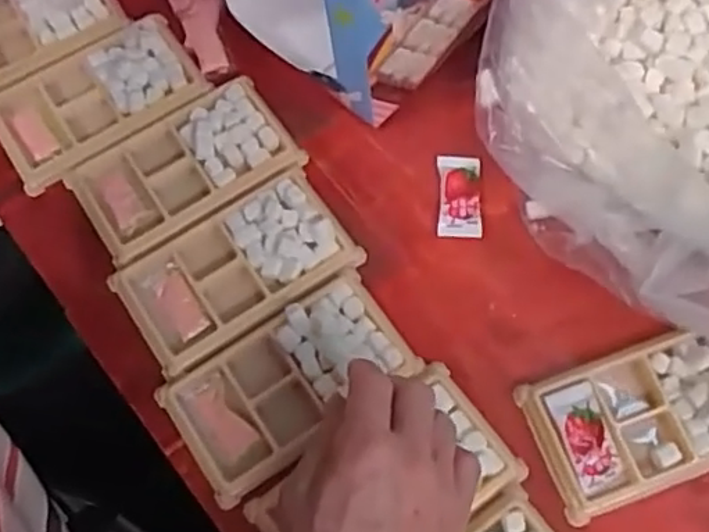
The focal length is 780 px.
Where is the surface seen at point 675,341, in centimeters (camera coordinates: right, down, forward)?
(18.5, 4.3, 44.7)

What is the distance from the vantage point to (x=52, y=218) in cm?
50.7

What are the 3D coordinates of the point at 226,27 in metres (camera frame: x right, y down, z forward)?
(-0.089, -0.167, 0.546)

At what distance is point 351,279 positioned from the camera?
47.1cm

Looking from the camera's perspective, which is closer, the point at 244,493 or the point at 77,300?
the point at 244,493

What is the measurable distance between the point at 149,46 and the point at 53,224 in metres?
0.138

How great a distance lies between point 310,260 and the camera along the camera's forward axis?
476 mm

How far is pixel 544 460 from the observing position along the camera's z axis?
1.416 feet

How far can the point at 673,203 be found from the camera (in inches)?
17.57

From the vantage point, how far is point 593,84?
45.6cm

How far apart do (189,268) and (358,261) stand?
0.346 ft

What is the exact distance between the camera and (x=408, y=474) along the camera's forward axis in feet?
1.063

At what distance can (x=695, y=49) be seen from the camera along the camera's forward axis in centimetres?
46.5

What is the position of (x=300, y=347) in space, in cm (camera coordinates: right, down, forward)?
(-3.2, 4.8, 45.6)

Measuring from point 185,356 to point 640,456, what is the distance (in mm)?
266

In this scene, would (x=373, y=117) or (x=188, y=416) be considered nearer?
(x=188, y=416)

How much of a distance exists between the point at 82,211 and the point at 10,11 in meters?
0.168

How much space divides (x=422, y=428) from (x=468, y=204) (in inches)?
7.16

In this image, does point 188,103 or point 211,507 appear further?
point 188,103

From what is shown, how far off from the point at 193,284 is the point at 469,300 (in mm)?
169

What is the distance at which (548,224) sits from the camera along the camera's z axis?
0.482m
